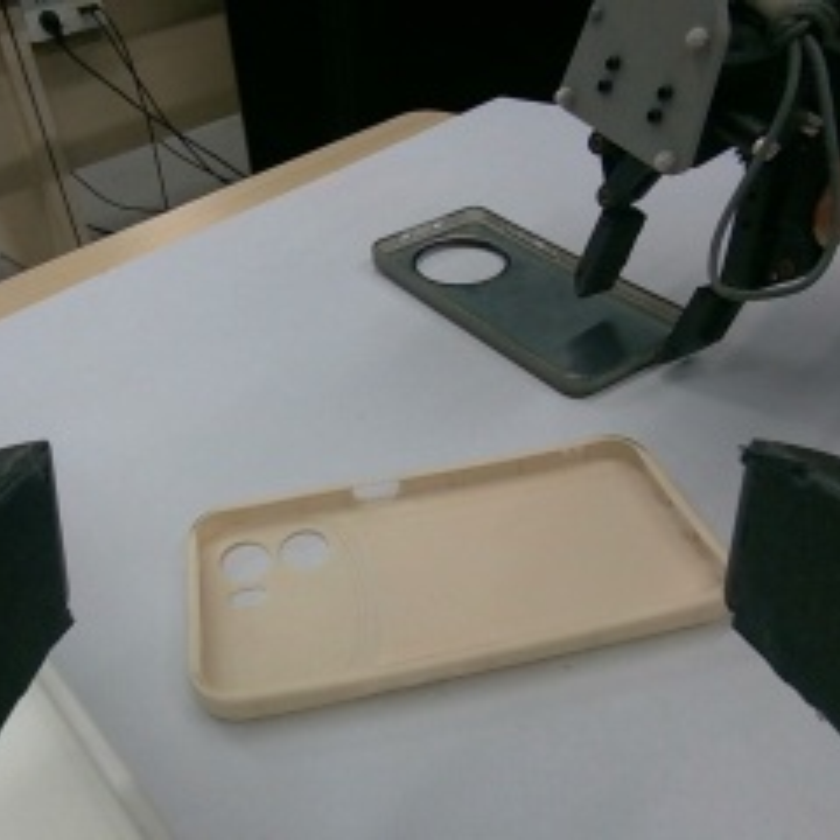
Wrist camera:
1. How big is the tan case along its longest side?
It's 6.8 inches long.
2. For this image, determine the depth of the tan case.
10.1 inches or so.
